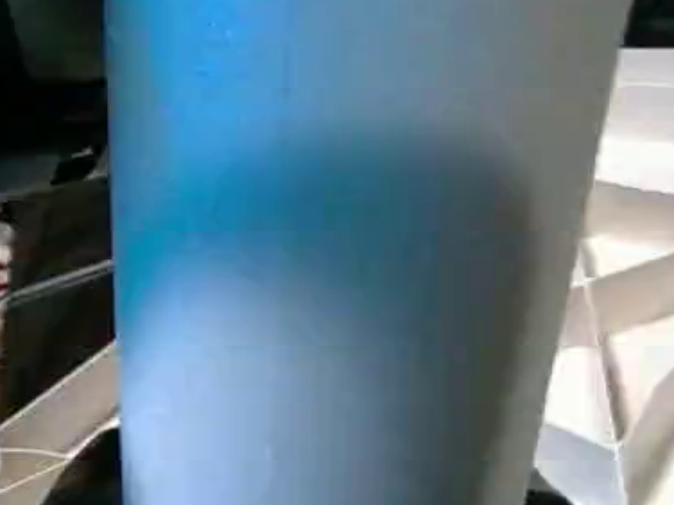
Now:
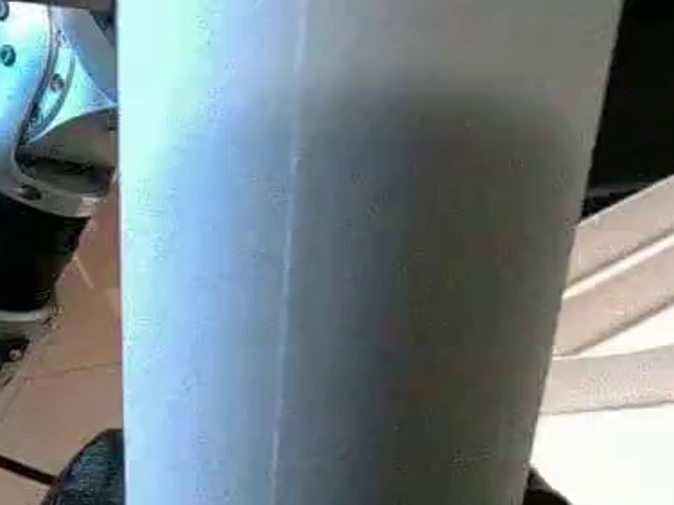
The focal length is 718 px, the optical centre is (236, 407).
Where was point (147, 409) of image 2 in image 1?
moved
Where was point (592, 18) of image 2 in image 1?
moved
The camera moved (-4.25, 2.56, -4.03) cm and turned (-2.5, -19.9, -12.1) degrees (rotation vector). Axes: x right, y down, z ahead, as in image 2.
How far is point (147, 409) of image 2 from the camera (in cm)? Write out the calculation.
Same point in image 1: it moved, so can't triangulate
Depth by eye ≈ 6.5 cm
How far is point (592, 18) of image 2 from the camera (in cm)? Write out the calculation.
Same point in image 1: it moved, so can't triangulate
Depth by eye ≈ 5.2 cm
